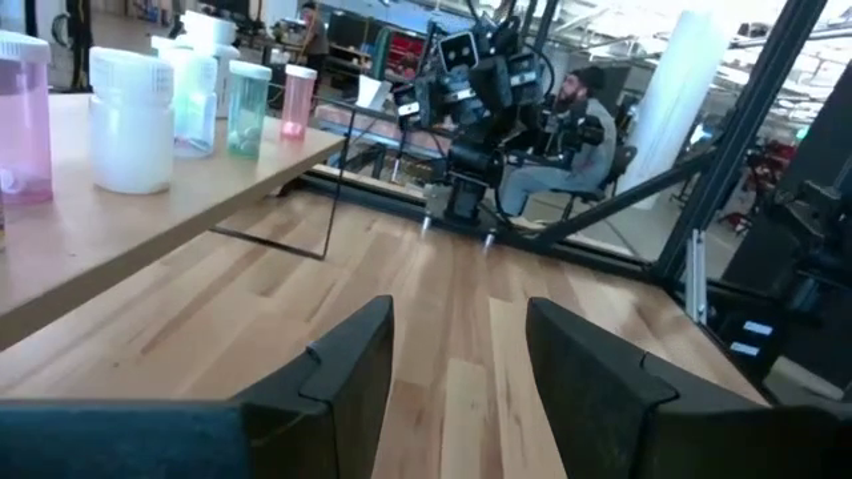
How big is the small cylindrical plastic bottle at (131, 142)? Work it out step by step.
True span ~ 6.3 cm
Opposite edges: (131, 52), (131, 193)
Span in pixels = 193 - 52 = 141 px
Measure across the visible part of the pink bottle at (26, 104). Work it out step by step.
True span ~ 6.4 cm
Opposite edges: (26, 36), (26, 202)
Span in pixels = 202 - 36 = 166 px
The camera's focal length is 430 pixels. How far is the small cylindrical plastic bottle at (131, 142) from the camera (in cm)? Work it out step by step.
Depth = focal length * true span / span in pixels = 430 * 6.3 / 141 = 19.2 cm
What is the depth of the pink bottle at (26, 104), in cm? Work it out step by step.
Depth = focal length * true span / span in pixels = 430 * 6.4 / 166 = 16.6 cm
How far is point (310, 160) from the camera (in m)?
0.351
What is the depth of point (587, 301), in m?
0.593
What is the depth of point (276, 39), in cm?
437.7
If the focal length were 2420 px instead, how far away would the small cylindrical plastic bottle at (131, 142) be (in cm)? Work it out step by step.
Depth = focal length * true span / span in pixels = 2420 * 6.3 / 141 = 108.1 cm
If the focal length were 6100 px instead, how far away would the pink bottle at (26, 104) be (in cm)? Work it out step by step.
Depth = focal length * true span / span in pixels = 6100 * 6.4 / 166 = 235.2 cm
